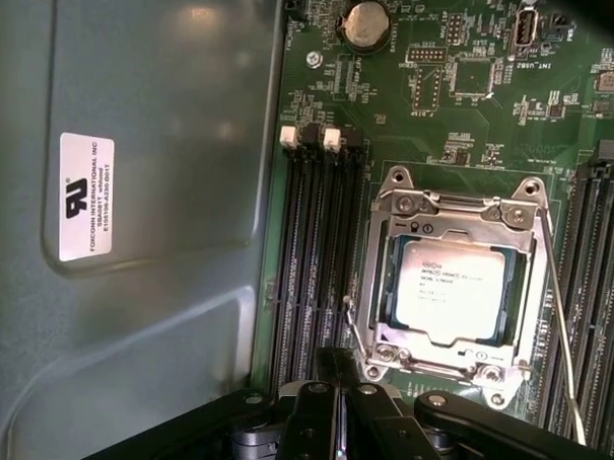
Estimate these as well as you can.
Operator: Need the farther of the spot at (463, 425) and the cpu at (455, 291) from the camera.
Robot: cpu at (455, 291)
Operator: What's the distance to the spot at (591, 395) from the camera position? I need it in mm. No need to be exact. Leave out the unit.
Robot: 166
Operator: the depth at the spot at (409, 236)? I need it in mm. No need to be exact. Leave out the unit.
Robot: 179
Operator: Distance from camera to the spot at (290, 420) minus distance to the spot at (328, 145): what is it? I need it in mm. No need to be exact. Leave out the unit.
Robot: -84
